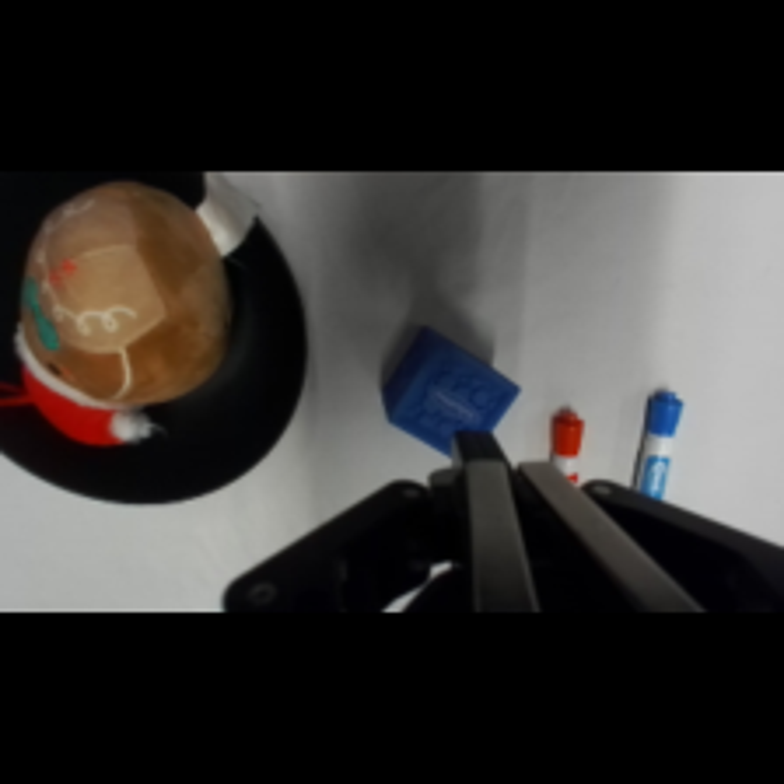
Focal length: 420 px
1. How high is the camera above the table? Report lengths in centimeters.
27.9 cm.
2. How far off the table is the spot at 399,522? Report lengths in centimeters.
18.7 cm.
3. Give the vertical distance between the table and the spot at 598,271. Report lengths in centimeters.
0.0 cm.
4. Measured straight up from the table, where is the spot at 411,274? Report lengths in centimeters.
0.0 cm.
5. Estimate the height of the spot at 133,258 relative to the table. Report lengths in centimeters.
8.1 cm.
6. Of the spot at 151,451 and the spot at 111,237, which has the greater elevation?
The spot at 111,237.
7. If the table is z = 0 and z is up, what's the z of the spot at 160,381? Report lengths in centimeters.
7.7 cm.
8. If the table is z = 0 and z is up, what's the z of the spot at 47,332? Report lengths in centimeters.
7.6 cm.
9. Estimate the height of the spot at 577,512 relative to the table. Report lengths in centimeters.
19.9 cm.
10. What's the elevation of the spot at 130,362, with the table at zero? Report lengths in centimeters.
8.3 cm.
